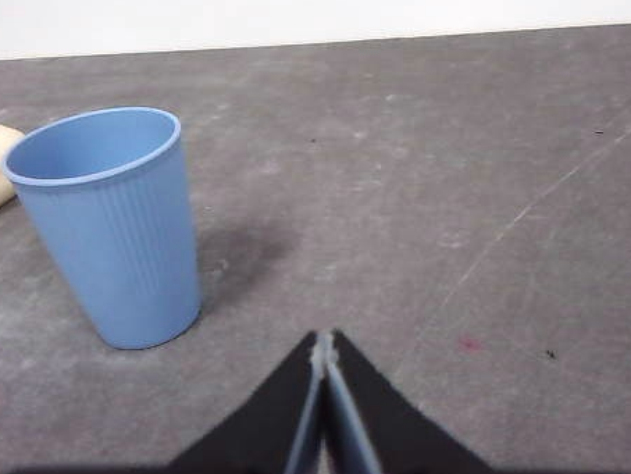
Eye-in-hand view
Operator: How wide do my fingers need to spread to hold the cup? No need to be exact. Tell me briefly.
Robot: 67 mm wide.
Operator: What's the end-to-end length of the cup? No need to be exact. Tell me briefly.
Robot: Maybe 121 mm.
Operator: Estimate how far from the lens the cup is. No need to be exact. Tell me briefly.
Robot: Close to 252 mm.
